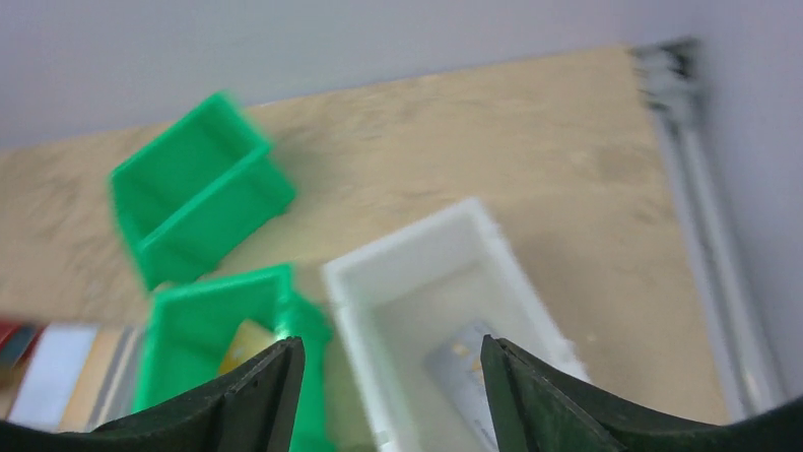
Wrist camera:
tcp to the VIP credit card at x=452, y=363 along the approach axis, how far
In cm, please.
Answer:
8.4 centimetres
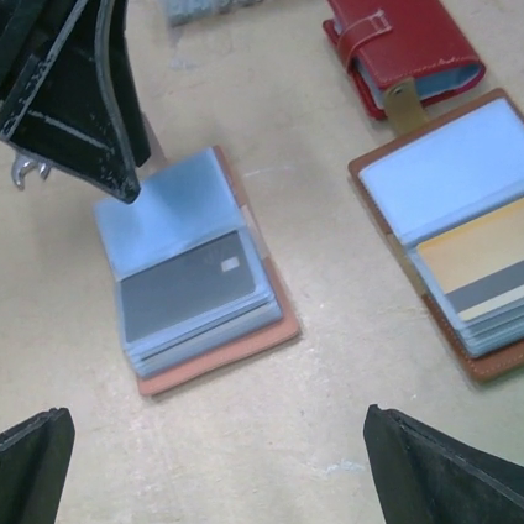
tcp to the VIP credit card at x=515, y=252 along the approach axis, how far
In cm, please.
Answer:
12.9 centimetres
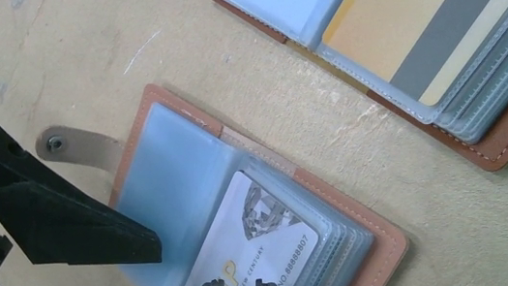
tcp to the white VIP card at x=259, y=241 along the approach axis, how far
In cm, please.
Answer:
2.7 centimetres
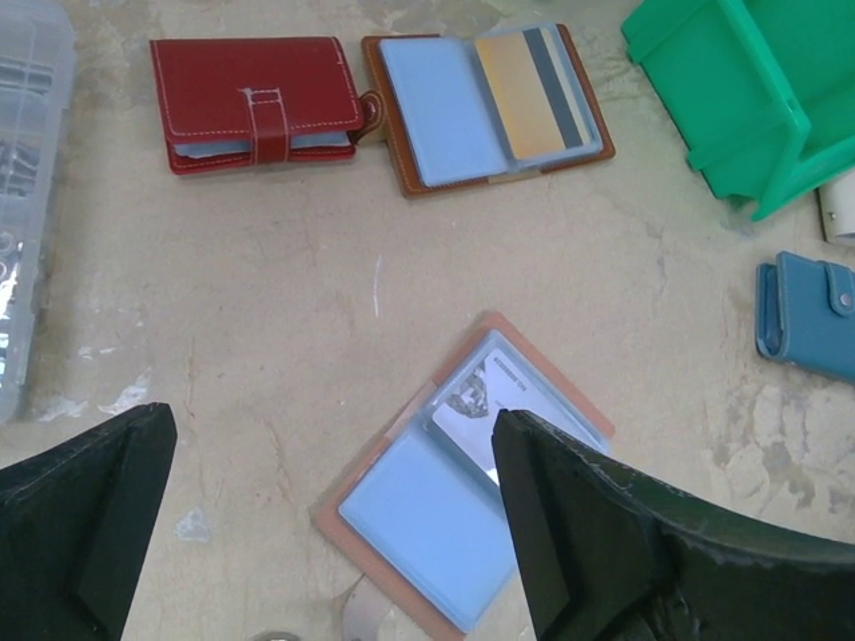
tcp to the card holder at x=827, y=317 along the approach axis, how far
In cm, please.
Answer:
18.2 centimetres
